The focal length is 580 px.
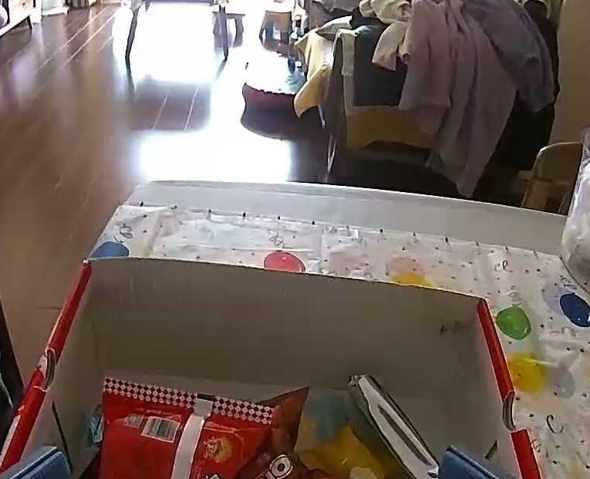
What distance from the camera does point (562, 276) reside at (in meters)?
0.616

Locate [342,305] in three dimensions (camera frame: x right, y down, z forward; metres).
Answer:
(0.033, 0.045, 0.396)

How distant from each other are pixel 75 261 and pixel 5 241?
0.294 m

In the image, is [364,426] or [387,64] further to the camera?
[387,64]

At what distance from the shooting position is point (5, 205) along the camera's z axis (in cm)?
195.4

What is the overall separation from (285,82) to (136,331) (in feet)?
8.106

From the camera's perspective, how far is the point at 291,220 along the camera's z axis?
2.083 feet

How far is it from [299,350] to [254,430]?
11.0 centimetres

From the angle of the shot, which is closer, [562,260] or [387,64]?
[562,260]

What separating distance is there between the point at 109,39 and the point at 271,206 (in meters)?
3.586

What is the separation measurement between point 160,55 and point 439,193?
2.165m

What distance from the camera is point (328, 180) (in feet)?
7.526

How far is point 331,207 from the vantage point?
670 mm

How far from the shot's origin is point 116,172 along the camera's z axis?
221.3cm

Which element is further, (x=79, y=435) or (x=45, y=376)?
(x=79, y=435)

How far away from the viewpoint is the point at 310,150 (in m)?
2.509

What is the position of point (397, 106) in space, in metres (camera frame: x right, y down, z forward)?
(0.367, -0.480, 2.010)

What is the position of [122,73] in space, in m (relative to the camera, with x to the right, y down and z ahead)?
(-0.975, -0.978, 3.146)

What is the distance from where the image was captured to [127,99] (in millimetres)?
2829

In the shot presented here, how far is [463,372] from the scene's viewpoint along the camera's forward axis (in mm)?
397

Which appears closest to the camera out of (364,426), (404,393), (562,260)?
(364,426)

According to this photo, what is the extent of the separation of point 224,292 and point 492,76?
175.7 cm

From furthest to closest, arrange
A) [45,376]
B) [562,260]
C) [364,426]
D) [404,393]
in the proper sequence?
[562,260]
[404,393]
[364,426]
[45,376]
